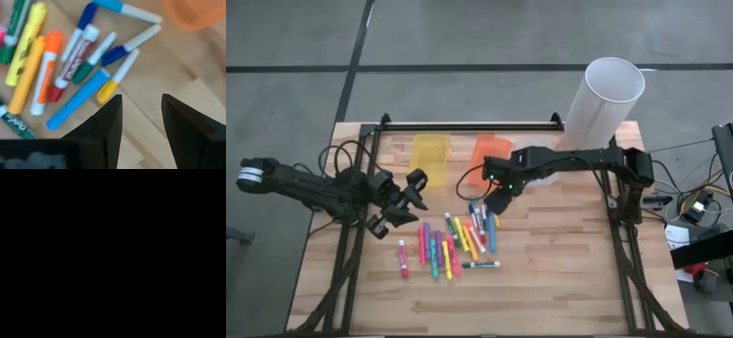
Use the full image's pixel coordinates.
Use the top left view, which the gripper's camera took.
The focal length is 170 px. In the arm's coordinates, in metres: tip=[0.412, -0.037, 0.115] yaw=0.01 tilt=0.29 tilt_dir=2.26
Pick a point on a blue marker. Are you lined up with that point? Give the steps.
Blue marker: at (77, 106)
Spot straight below the gripper: (154, 77)
Gap right in the image ≈ -0.102 m
Gap up in the image ≈ -0.042 m
Image right, in the arm's axes = (cos(yaw), sin(yaw)) = (cos(0.01), sin(0.01)) = (1.000, 0.010)
Image up, in the arm's axes = (-sin(yaw), cos(yaw)) = (-0.010, 1.000)
Move = gap right · image right + gap up · image up = -0.102 · (1.000, 0.010) + (-0.042) · (-0.010, 1.000) = (-0.102, -0.043) m
New position = tip + move = (0.412, -0.037) + (-0.102, -0.043) = (0.310, -0.080) m
Length of the move = √((-0.102)² + (-0.043)²) = 0.111 m
Lined up (within 0.02 m)? 0.111 ≥ 0.02, so no
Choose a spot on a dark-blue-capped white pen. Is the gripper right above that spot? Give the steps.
Dark-blue-capped white pen: at (131, 43)
Spot straight below the gripper: (154, 77)
Gap right in the image ≈ -0.030 m
Gap up in the image ≈ 0.043 m
Image right, in the arm's axes = (cos(yaw), sin(yaw)) = (cos(0.01), sin(0.01)) = (1.000, 0.010)
Image up, in the arm's axes = (-sin(yaw), cos(yaw)) = (-0.010, 1.000)
Move = gap right · image right + gap up · image up = -0.030 · (1.000, 0.010) + 0.043 · (-0.010, 1.000) = (-0.030, 0.043) m
New position = tip + move = (0.412, -0.037) + (-0.030, 0.043) = (0.382, 0.006) m
Length of the move = √((-0.030)² + 0.043²) = 0.052 m
Lined up (within 0.02 m)? 0.052 ≥ 0.02, so no
